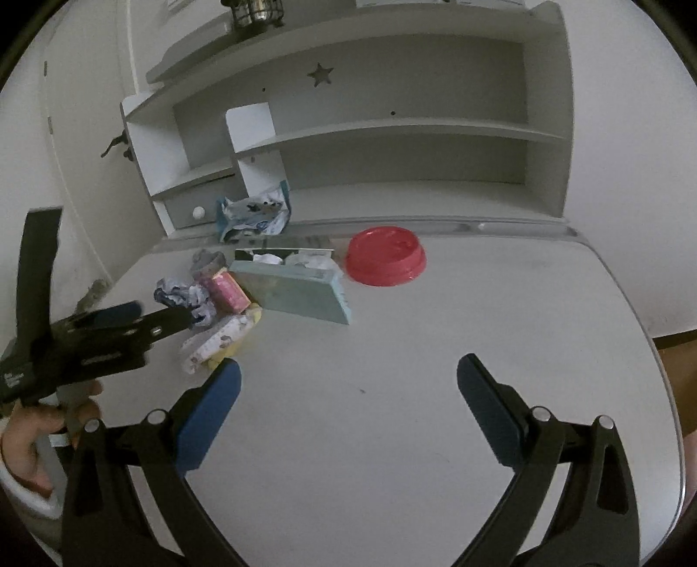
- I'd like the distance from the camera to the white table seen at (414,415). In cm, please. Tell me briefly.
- Around 15 centimeters.
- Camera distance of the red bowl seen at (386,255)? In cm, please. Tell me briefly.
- Around 26 centimeters.
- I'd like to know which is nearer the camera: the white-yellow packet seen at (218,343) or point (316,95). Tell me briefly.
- Should be the white-yellow packet seen at (218,343).
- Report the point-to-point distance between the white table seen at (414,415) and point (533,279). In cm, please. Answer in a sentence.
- The distance is about 18 centimeters.
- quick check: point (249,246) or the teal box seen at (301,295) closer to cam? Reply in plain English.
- The teal box seen at (301,295), by the look of it.
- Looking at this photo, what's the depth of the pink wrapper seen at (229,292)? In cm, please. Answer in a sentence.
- I'd estimate 22 centimeters.
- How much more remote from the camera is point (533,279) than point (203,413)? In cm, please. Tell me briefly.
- Estimated 15 centimeters.
